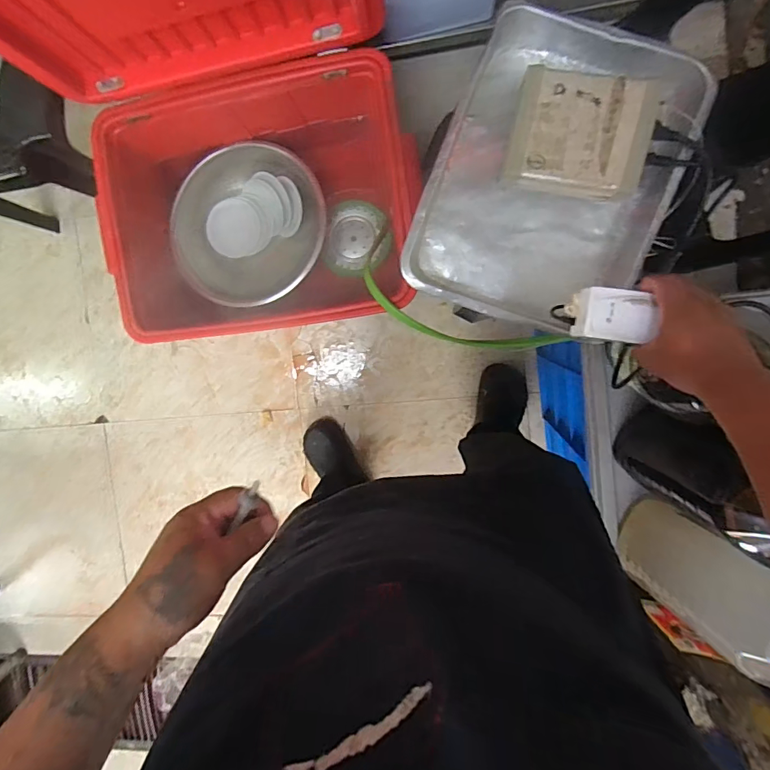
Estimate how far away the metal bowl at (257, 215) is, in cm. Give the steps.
Edge pixels: (248, 142), (248, 309)
Real span ~ 38.3 cm
Span in the image = 309 - 142 = 167 px
Focal length ~ 440 px
Depth = focal length * real span / span in the image = 440 * 38.3 / 167 = 100.9 cm
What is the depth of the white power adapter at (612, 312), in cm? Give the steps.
Edge pixels: (565, 309), (659, 319)
Real span ~ 11.0 cm
Span in the image = sqrt((659 - 565)**2 + (319 - 309)**2) = 95 px
Depth = focal length * real span / span in the image = 440 * 11.0 / 95 = 50.9 cm
